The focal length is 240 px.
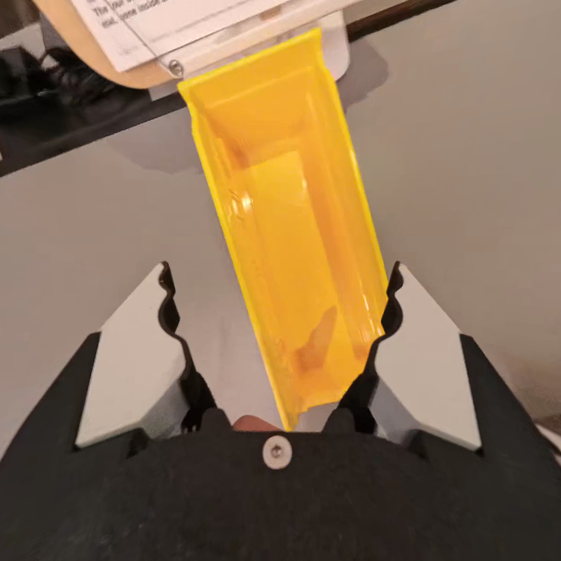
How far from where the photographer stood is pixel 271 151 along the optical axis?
272 mm

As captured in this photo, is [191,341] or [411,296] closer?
[411,296]

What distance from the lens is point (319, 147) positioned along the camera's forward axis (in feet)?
0.800

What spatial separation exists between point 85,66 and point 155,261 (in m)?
0.279

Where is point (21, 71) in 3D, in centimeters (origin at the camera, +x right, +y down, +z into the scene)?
(-35.2, -28.4, 33.5)

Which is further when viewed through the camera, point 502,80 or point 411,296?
point 502,80

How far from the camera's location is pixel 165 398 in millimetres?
63

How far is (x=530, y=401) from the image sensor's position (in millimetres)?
349

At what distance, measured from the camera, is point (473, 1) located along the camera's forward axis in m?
0.312

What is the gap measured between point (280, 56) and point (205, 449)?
0.237m

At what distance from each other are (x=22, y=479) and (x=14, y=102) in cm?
52.3

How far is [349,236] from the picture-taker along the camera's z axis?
227 millimetres

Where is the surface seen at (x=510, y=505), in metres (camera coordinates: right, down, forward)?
(0.044, 0.043, 0.045)

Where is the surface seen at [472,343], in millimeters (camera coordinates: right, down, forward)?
(63, 21, 80)

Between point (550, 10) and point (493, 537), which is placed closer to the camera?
point (493, 537)

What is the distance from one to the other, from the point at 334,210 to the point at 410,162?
17.3cm

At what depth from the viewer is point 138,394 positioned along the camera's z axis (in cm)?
6.4

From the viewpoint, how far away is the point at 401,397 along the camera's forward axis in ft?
0.208

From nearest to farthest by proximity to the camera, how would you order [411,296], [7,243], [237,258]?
[411,296]
[237,258]
[7,243]

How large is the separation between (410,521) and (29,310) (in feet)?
1.850

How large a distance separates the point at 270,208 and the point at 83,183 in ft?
1.020

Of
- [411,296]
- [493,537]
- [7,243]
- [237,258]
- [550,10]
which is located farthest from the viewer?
[7,243]

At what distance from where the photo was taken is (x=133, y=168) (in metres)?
0.366
